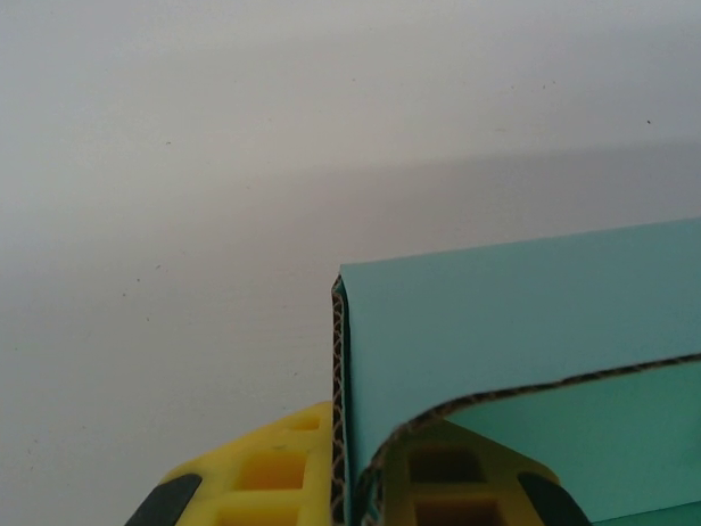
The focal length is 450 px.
Can you tell how much farther the camera is from point column 670, row 8 than from point column 242, row 370, in centimetres? No need to be exact.
=> 4
Tell me the distance between the camera and point column 32, row 516. [centimetres] No need to be exact.
=> 17
How much distance separates the camera from point column 205, row 329, in centimetres? No need to be exact.
=> 19
From where the camera stands, is point column 138, row 241 or point column 470, row 475 closer?
=> point column 470, row 475
how about point column 227, row 517, is it farther than 10 centimetres from the camera
=> no
